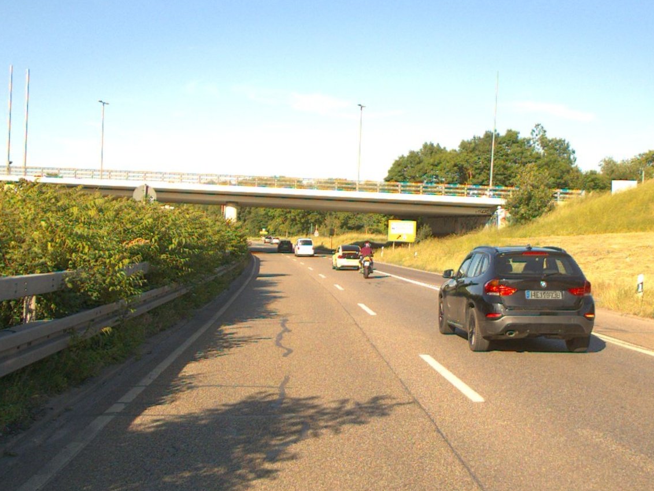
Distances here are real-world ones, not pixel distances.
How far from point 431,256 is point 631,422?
52491 mm

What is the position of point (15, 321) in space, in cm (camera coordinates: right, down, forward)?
(-312, 72, 936)

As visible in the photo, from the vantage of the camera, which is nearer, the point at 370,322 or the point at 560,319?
the point at 560,319

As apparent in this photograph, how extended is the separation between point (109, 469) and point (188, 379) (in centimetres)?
433

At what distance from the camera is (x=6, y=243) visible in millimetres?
10167

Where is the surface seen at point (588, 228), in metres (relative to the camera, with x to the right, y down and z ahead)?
(18.59, -1.14, 66.25)

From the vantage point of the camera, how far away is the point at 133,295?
560 inches

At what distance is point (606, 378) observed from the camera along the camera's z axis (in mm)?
11107

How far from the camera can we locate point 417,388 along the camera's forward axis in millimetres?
10197

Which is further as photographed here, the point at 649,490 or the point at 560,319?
the point at 560,319

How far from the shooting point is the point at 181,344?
14519mm

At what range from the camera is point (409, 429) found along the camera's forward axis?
792 cm

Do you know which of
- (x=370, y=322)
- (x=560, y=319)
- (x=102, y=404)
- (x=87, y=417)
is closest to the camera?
(x=87, y=417)

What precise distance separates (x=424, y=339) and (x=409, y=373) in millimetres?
4236

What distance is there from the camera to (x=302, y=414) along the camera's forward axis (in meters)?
8.55

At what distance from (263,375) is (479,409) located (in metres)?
3.10

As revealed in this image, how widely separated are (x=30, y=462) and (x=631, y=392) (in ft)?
21.1

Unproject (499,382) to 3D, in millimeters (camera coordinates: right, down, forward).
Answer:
(1976, 1496, 10696)

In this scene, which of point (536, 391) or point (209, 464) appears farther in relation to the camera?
point (536, 391)

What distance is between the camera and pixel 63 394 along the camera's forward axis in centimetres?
897

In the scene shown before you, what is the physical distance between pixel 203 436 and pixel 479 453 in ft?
7.18

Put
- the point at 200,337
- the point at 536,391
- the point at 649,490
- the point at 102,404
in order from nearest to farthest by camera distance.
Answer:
the point at 649,490 < the point at 102,404 < the point at 536,391 < the point at 200,337

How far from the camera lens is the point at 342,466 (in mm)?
6623
